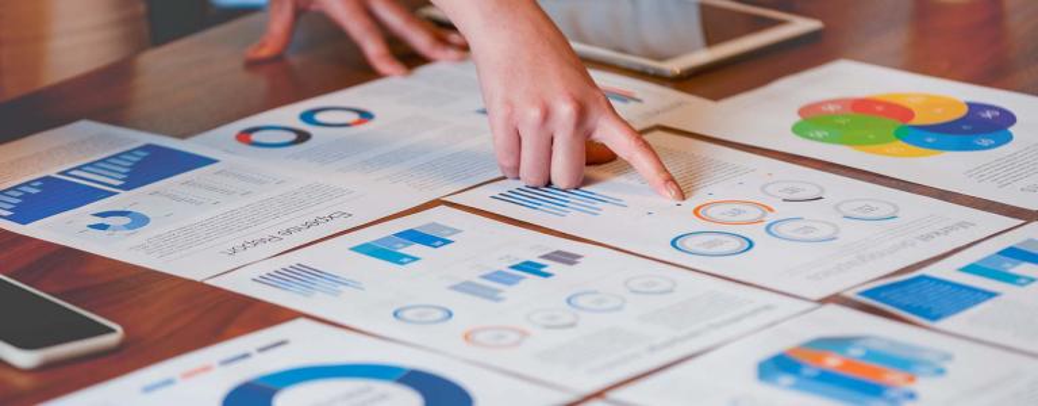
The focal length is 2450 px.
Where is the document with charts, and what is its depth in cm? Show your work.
Location: (511, 297)
Endpoints: (211, 280), (811, 305)
Size in pixels = √((811 − 211)² + (305 − 280)²) = 601 px
Actual size ≈ 35.0 cm
Depth = focal length × actual size ÷ size in pixels = 2450 × 35.0 ÷ 601 = 142.7 cm
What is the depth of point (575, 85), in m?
1.589
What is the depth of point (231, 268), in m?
1.480
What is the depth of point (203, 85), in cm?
186.2
